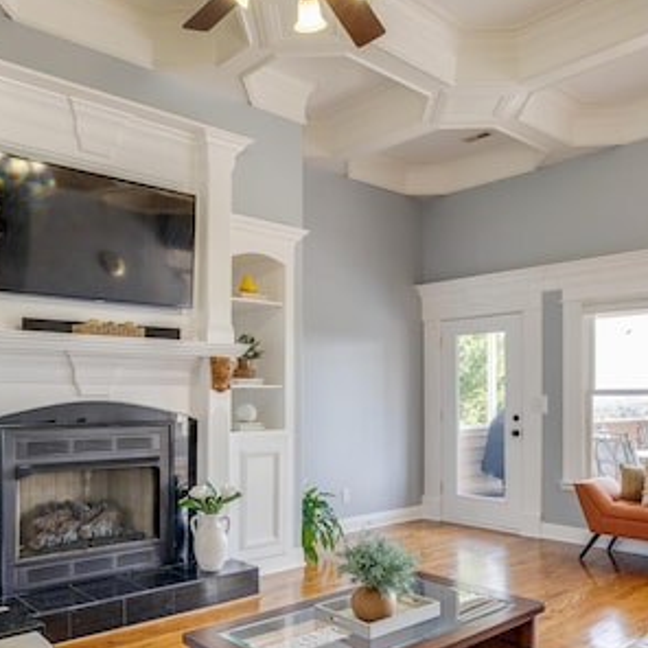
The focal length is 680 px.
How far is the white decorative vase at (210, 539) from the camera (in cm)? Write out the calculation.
Edges: (210, 514), (210, 572)
Physical size ≈ 35.5 cm
Apparent size = 572 − 514 = 58 px
Distance from the camera = focal length × physical size / apparent size = 680 × 35.5 / 58 = 416.2 cm
